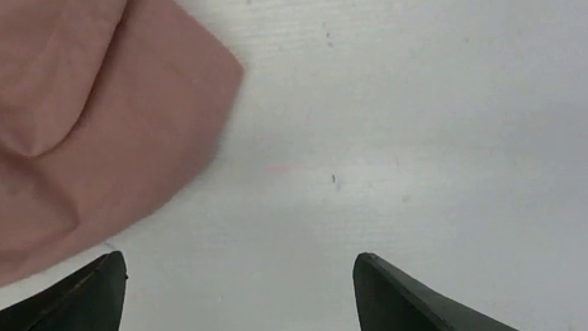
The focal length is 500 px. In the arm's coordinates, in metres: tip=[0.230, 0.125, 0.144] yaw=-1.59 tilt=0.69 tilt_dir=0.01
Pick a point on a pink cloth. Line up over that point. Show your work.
Pink cloth: at (25, 97)
Going straight down, the gripper lands at: (247, 193)
Offset right in the picture ≈ -0.119 m
Offset up in the picture ≈ 0.053 m
Picture right, in the arm's axes = (cos(yaw), sin(yaw)) = (cos(-1.59), sin(-1.59)) = (-0.019, -1.000)
Picture up, in the arm's axes = (-sin(yaw), cos(yaw)) = (1.000, -0.019)
Move = offset right * picture right + offset up * picture up = -0.119 * (-0.019, -1.000) + 0.053 * (1.000, -0.019) = (0.055, 0.118) m
Goal = tip + move = (0.230, 0.125) + (0.055, 0.118) = (0.285, 0.243) m
Distance to move = sqrt(0.055^2 + 0.118^2) = 0.130 m
Lined up already (within 0.02 m)? 0.130 >= 0.02, so no
